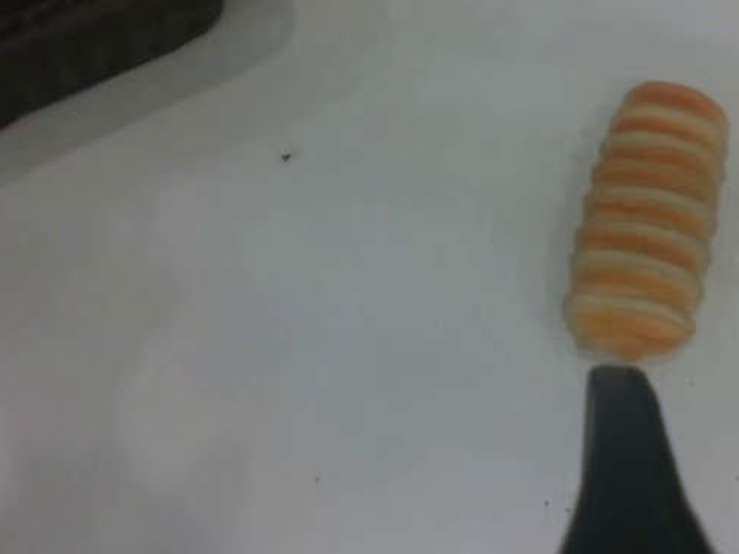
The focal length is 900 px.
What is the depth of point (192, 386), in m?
0.445
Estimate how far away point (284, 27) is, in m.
0.540
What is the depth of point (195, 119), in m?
0.514
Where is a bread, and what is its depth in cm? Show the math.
Location: (641, 248)
Endpoints: (585, 208), (710, 234)
Size in the image = √((710 − 585)² + (234 − 208)²) = 128 px
Physical size ≈ 6.0 cm
Distance = focal length × physical size ÷ size in the image = 900 × 6.0 ÷ 128 = 42.2 cm
